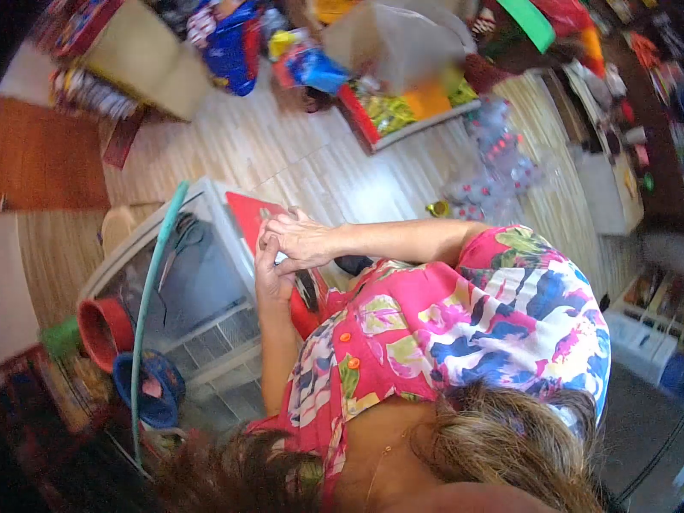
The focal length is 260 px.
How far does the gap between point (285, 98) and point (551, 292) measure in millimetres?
1393

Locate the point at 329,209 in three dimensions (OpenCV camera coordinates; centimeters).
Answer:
(-6.4, -23.0, 128.3)

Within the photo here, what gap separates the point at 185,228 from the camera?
19.74 inches

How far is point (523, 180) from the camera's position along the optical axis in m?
1.04

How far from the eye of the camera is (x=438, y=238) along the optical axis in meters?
0.34

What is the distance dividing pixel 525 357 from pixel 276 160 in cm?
130.6

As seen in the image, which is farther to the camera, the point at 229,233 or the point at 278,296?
the point at 229,233

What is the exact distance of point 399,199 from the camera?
1.24 metres

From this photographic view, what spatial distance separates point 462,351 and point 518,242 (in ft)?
0.38

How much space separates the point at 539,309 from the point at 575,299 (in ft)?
0.10

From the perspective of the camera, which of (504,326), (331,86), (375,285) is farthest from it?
(331,86)

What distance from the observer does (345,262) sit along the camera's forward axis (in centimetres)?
116.4

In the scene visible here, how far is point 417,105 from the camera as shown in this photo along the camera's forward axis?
0.99 metres

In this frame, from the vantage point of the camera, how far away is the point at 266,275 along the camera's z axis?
397mm

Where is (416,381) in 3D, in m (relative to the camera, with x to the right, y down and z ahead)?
(0.057, 0.098, 0.183)

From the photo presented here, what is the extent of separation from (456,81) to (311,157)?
79.9 cm

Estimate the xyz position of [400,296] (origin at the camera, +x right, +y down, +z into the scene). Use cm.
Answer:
(6.1, 4.2, 26.8)

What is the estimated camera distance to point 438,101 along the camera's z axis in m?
0.96

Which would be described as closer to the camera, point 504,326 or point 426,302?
point 504,326

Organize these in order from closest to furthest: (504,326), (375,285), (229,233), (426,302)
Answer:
(504,326), (426,302), (375,285), (229,233)

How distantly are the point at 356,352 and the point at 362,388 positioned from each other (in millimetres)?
48

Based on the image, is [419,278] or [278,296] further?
[278,296]

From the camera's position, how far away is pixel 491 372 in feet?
0.48
